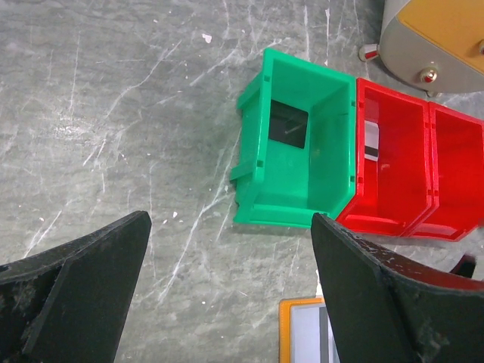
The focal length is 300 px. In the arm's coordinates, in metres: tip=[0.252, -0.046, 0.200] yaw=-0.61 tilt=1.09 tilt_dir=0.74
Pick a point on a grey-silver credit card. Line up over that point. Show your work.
Grey-silver credit card: pixel (370, 141)
Spot straight below the gripper: (177, 228)
Offset right in the image ≈ 0.280 m
Offset up in the image ≈ 0.131 m
Image right, in the arm's axes = (cos(yaw), sin(yaw)) = (cos(-0.61), sin(-0.61)) = (0.820, -0.573)
Image up, in the arm's axes = (-sin(yaw), cos(yaw)) = (0.573, 0.820)
Move = offset right * image right + offset up * image up = 0.280 * (0.820, -0.573) + 0.131 * (0.573, 0.820) = (0.305, -0.053) m
Target = tip + move = (0.252, -0.046) + (0.305, -0.053) = (0.557, -0.099) m
Distance to move = sqrt(0.305^2 + (-0.053)^2) = 0.310 m
Lined up before the move (within 0.02 m)? 0.310 >= 0.02, so no
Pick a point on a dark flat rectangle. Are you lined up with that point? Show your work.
Dark flat rectangle: pixel (288, 127)
Spot straight below the gripper: (177, 228)
Offset right in the image ≈ 0.138 m
Offset up in the image ≈ 0.133 m
Image right, in the arm's axes = (cos(yaw), sin(yaw)) = (cos(-0.61), sin(-0.61)) = (0.820, -0.573)
Image up, in the arm's axes = (-sin(yaw), cos(yaw)) = (0.573, 0.820)
Move = offset right * image right + offset up * image up = 0.138 * (0.820, -0.573) + 0.133 * (0.573, 0.820) = (0.189, 0.030) m
Target = tip + move = (0.252, -0.046) + (0.189, 0.030) = (0.441, -0.016) m
Distance to move = sqrt(0.189^2 + 0.030^2) = 0.191 m
Lined up (within 0.02 m)? 0.191 >= 0.02, so no
